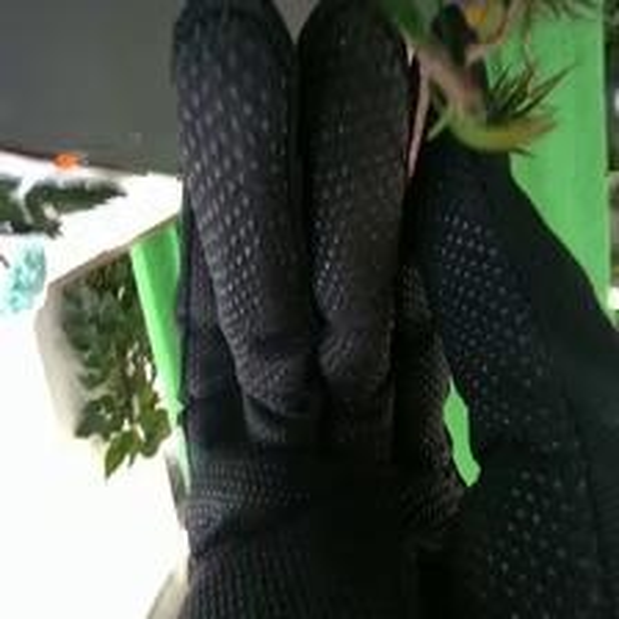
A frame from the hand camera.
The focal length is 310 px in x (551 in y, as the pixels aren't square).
Need depth of point x=578, y=147 from the camera. [centimetres] Round it. Digits only.

105

Can you tell how far point x=161, y=283 is from the camera in centimetres? Round it. Digits only.

152

camera to point x=565, y=103 distance pls
[centimetres] Round it. Digits only.

104

What's the z-distance of point x=147, y=128 from the camera in centimetres? Round it. Digits only.

19

